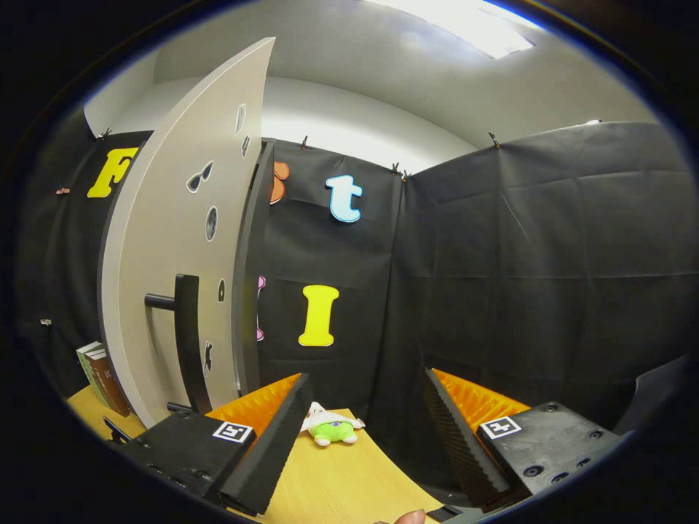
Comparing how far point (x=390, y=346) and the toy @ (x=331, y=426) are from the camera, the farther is point (x=390, y=346).
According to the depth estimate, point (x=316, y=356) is 40.7 inches from the camera.
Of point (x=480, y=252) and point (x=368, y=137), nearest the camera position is point (x=480, y=252).
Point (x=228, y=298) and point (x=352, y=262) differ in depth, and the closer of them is point (x=228, y=298).
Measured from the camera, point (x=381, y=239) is 49.5 inches away.
